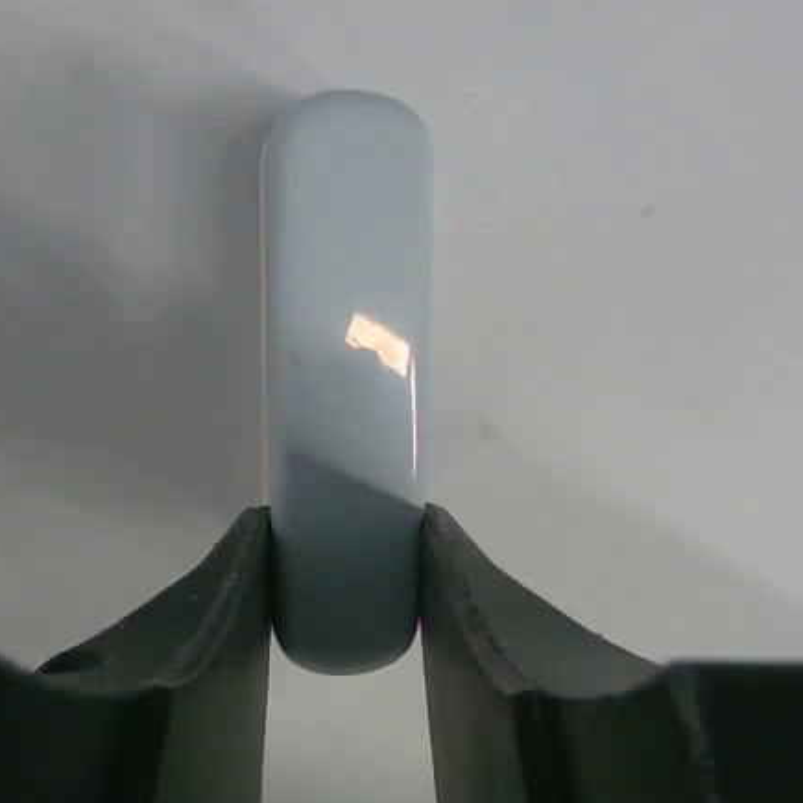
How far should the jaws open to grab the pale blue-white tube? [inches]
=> 1.1
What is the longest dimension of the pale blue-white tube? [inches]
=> 4.1
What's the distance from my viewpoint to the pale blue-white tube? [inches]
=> 5.0
